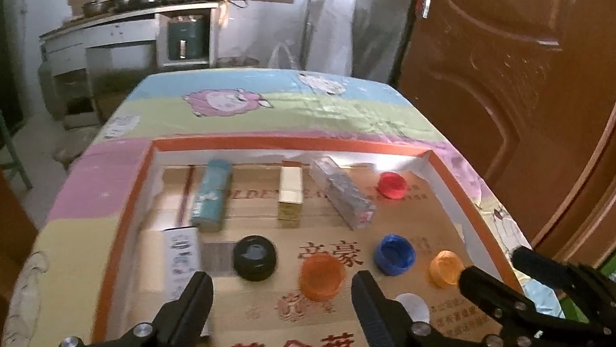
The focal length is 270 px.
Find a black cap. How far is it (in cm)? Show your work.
Position in the image: (254, 252)
Opposite edges: (254, 235), (254, 281)
Size in pixels = 281 - 235 = 46 px
Actual size ≈ 3.1 cm
Depth = focal length * actual size / size in pixels = 270 * 3.1 / 46 = 18.2 cm
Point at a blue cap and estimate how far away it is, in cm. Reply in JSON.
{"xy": [395, 256], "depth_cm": 19.0}
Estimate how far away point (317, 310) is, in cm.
16.3
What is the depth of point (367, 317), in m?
0.094
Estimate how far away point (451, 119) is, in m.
0.695
